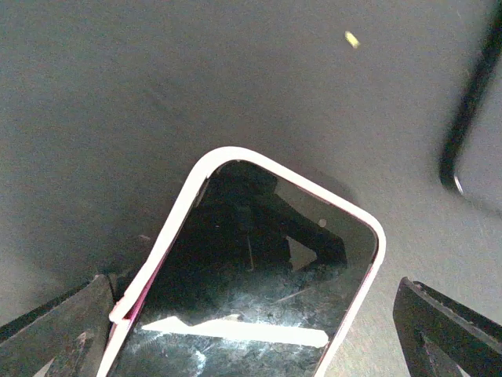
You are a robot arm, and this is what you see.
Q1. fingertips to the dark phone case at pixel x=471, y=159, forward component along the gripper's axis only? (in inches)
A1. 2.2 in

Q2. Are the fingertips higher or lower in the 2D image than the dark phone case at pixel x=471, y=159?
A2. Lower

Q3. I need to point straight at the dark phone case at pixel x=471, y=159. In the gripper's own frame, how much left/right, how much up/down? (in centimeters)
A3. Right by 9.4 cm and up by 2.6 cm

